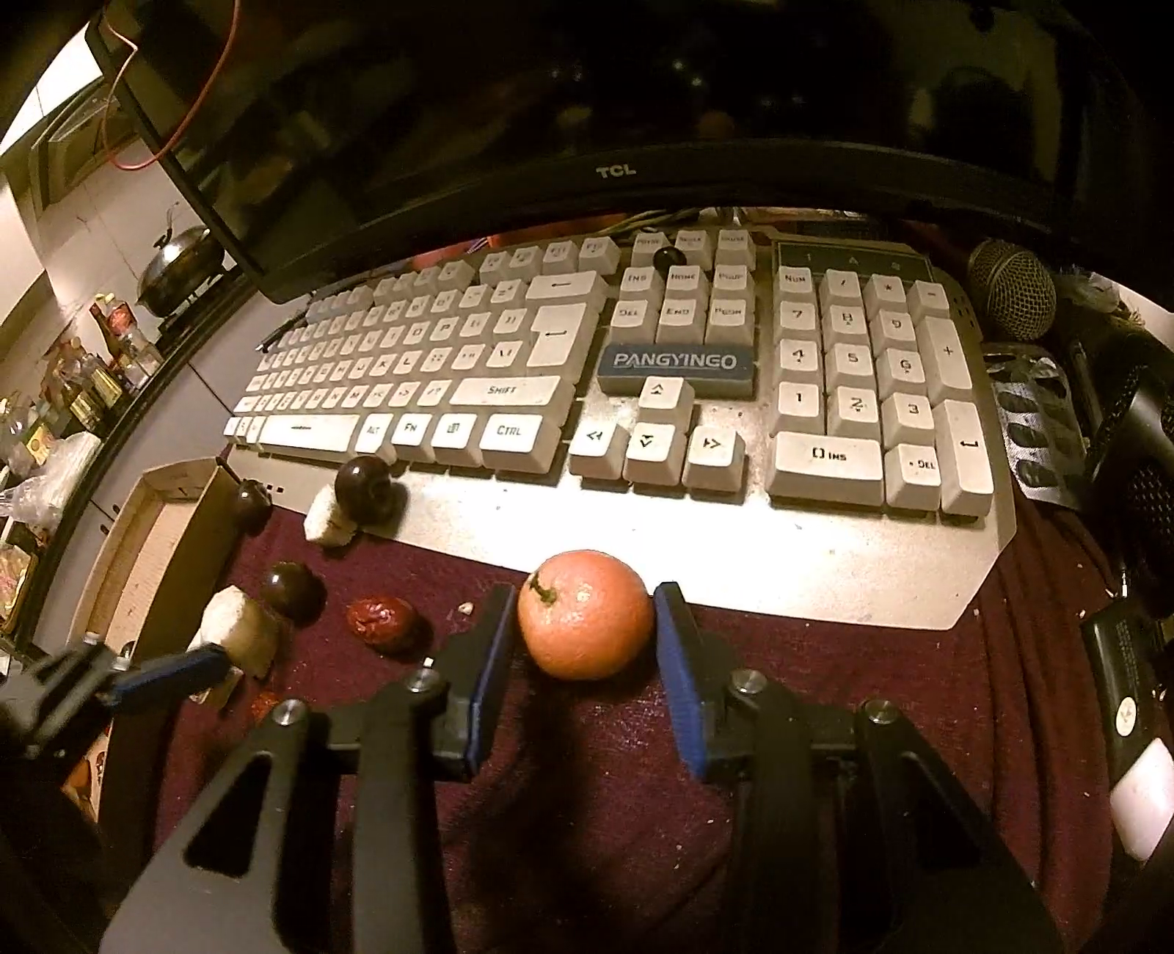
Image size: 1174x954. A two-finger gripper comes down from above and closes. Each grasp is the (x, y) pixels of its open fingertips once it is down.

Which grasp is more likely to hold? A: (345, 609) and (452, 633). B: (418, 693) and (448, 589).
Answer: A

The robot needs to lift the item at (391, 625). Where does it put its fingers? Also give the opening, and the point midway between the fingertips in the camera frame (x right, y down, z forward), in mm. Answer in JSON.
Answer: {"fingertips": [[372, 681], [407, 580]], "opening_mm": 40, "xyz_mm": [-67, 51, 142]}

